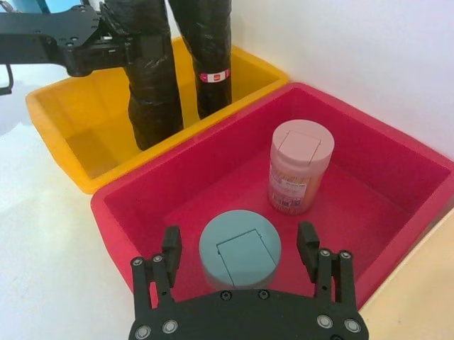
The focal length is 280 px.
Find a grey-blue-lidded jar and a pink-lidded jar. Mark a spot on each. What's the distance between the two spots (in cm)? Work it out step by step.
Grey-blue-lidded jar: at (240, 251), depth ≈ 16.2 cm
Pink-lidded jar: at (299, 166), depth ≈ 21.7 cm
Gap across the image ≈ 7.0 cm
Depth gap = 21.7 − 16.2 = 5.5 cm
Straight-line distance = √(gap across the image² + depth gap²) = √(7.0² + 5.5²) = 8.9 cm
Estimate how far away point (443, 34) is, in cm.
19.2
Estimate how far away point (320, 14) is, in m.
0.255
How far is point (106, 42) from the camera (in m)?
0.227
